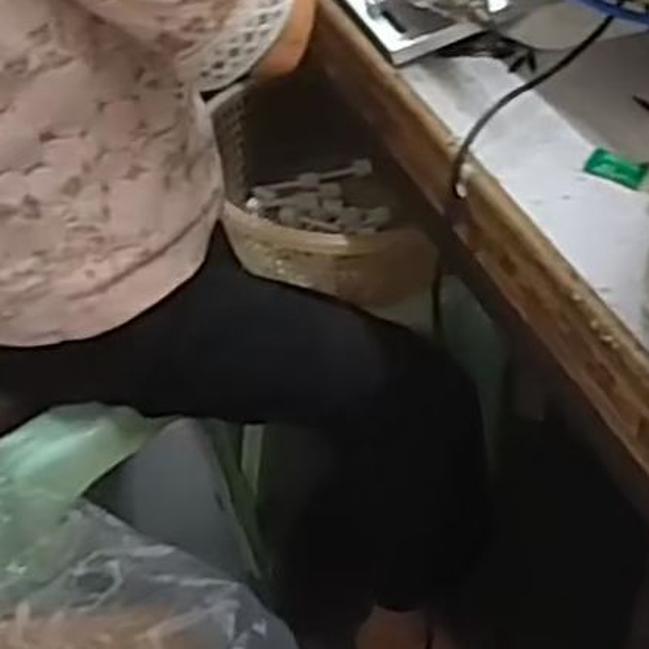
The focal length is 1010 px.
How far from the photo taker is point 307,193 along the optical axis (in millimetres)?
1142

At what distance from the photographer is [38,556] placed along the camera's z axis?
845mm

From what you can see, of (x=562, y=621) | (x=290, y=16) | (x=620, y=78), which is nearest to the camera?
(x=290, y=16)

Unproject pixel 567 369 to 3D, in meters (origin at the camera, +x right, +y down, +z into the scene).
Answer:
(0.155, 0.028, 0.643)

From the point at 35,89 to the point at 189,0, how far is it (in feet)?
0.447

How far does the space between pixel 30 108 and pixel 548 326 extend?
40.2 centimetres

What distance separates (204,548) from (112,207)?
727 mm

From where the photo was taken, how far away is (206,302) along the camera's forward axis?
93.9 cm

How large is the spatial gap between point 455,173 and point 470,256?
0.063m

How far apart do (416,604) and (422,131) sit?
0.535 metres

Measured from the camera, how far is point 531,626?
3.369 ft

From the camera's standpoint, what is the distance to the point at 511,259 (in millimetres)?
680

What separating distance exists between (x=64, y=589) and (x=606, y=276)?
44.4 cm

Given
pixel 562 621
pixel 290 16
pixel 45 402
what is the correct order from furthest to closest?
pixel 562 621, pixel 45 402, pixel 290 16

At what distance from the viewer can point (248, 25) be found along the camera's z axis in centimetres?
69.8

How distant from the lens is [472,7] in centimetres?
75.9

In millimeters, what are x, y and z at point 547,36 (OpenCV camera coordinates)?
(186, -240, 817)

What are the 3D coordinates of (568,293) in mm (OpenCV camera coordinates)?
(152, -20, 621)

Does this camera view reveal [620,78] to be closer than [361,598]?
Yes

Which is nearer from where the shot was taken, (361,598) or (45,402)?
(45,402)

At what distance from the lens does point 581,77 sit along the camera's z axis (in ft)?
2.796

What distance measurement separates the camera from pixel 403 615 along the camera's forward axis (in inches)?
43.07
